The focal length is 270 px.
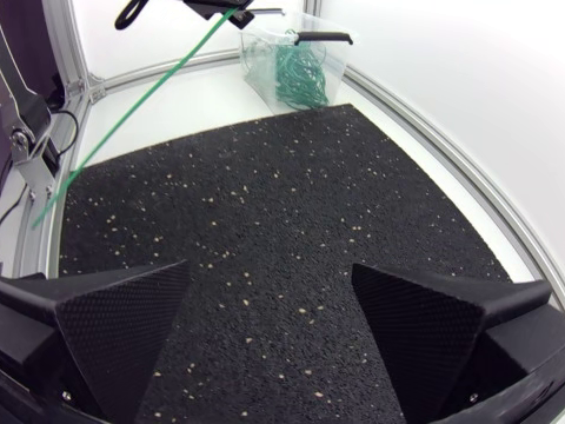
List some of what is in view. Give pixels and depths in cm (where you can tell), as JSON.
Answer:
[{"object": "tie", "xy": [164, 79]}, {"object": "bin", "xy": [291, 59], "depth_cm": 42.7}, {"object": "mat", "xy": [263, 190], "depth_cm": 36.9}]

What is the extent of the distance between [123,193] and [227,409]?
1.055 feet

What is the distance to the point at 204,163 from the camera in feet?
1.31

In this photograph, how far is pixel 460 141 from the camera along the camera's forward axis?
443 mm

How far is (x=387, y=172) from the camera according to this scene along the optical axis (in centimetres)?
40.9

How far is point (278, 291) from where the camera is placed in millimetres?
280

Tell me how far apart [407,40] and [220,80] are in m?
0.47

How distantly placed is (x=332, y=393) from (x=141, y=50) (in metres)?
0.85

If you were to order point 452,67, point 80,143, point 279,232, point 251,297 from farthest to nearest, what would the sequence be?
point 80,143 > point 452,67 > point 279,232 > point 251,297

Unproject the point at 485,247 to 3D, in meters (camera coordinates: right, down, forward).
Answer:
(0.312, 0.059, 0.322)

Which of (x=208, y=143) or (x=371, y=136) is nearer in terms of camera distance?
(x=208, y=143)

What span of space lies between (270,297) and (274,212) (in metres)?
0.12

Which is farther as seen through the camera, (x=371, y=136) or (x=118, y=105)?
(x=118, y=105)

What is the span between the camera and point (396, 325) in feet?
0.25

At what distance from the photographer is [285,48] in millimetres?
399

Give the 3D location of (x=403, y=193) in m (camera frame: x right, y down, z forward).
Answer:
(0.185, -0.026, 0.381)

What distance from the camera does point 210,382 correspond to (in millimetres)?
213

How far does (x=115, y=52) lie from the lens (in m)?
0.54
